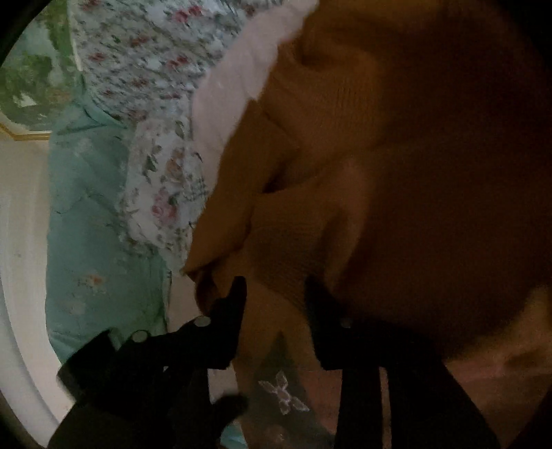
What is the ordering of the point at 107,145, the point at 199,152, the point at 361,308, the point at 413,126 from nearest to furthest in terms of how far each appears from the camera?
the point at 413,126 < the point at 361,308 < the point at 199,152 < the point at 107,145

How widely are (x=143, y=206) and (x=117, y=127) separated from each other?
0.913 feet

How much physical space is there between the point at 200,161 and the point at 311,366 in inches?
14.15

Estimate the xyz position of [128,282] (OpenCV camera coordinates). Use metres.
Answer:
(-0.443, 0.169, 0.521)

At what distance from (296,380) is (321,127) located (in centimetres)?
19.4

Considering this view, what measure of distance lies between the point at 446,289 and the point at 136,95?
61.8 cm

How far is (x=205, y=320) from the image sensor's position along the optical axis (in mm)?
76

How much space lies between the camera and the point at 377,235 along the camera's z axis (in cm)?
10.3

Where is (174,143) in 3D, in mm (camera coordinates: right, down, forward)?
(-230, -193, 426)

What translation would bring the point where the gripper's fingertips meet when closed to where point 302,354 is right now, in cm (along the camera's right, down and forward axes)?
(2.1, 6.3, 1.4)

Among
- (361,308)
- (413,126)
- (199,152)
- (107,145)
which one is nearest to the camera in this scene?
(413,126)

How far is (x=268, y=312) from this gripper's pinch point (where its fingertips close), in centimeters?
6.7

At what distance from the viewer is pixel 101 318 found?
0.413 meters

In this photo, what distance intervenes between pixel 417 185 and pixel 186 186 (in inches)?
18.94

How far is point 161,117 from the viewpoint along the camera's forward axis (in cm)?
42.7

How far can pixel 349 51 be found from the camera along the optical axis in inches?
3.69

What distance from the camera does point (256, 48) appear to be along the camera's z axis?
0.602 feet

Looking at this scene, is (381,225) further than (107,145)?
No

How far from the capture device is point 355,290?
113 mm

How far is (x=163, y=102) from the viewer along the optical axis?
415 mm

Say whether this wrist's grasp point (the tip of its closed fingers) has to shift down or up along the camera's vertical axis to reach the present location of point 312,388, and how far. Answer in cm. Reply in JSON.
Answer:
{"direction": "down", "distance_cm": 8.8}

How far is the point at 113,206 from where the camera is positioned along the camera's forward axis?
0.491 meters

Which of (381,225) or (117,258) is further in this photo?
(117,258)

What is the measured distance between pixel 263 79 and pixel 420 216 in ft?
0.634

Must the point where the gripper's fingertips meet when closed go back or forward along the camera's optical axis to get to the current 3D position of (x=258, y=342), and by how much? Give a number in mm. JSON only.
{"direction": "forward", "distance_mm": 62}

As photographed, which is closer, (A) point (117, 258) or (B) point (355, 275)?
(B) point (355, 275)

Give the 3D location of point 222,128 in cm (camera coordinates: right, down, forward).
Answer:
(-7.3, -13.9, 27.2)
